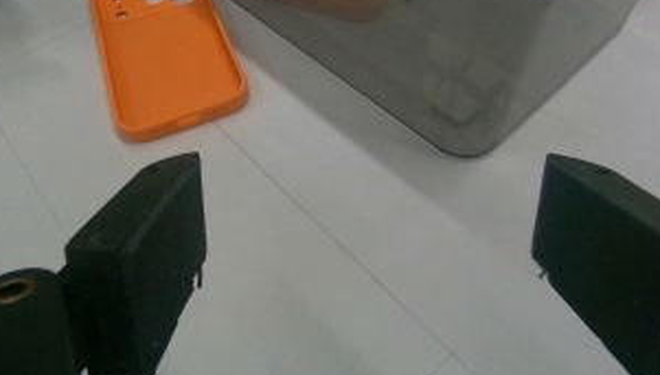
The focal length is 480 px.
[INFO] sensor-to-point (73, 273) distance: 0.067 m
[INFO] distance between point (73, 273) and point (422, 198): 0.184 m
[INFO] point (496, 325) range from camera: 0.199 m
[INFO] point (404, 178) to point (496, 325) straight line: 0.079 m
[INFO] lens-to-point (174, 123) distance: 0.256 m
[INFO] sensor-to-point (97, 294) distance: 0.068 m
